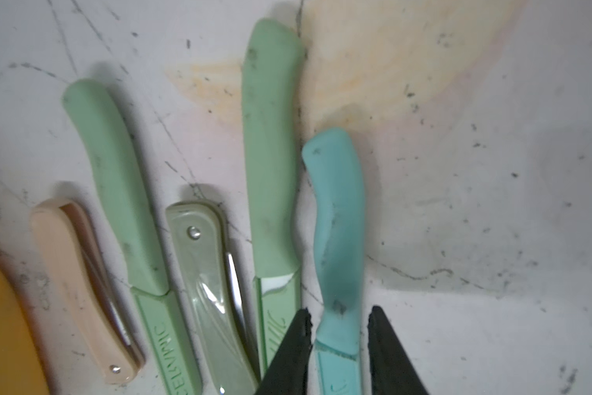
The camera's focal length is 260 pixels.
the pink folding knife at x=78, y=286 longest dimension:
99 mm
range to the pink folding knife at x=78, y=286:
123 mm
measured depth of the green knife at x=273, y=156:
90 mm
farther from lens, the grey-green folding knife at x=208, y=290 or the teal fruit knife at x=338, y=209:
the grey-green folding knife
